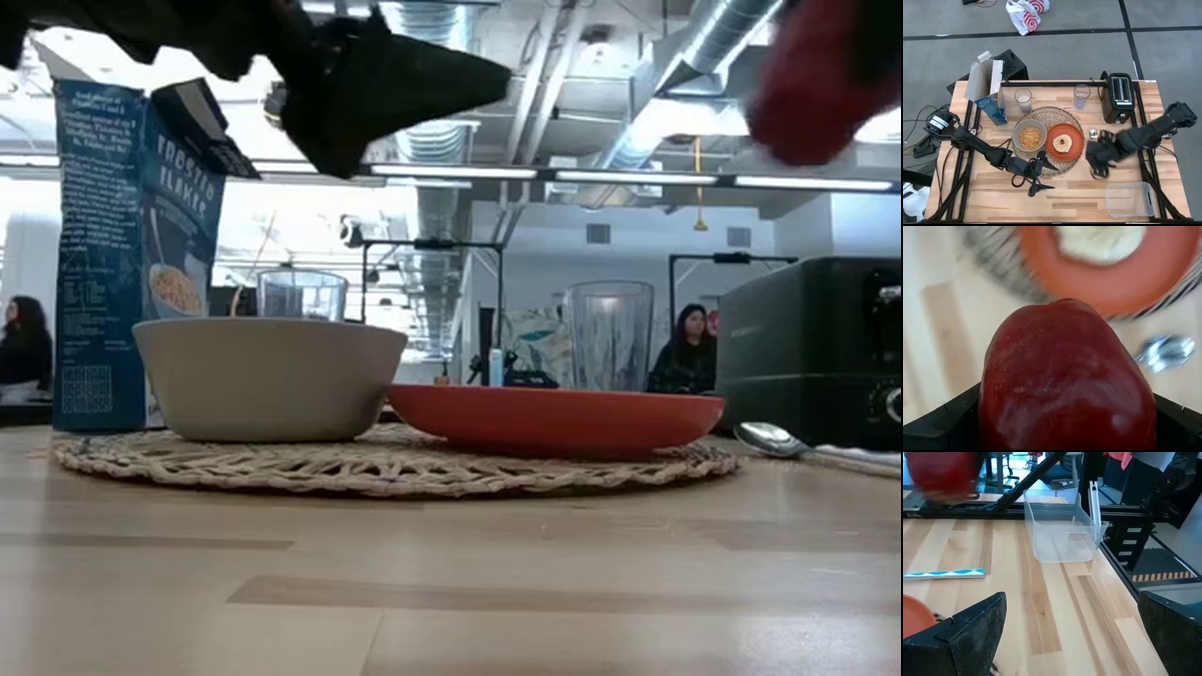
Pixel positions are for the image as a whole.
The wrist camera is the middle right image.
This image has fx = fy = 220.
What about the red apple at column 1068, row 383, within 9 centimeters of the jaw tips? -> Yes
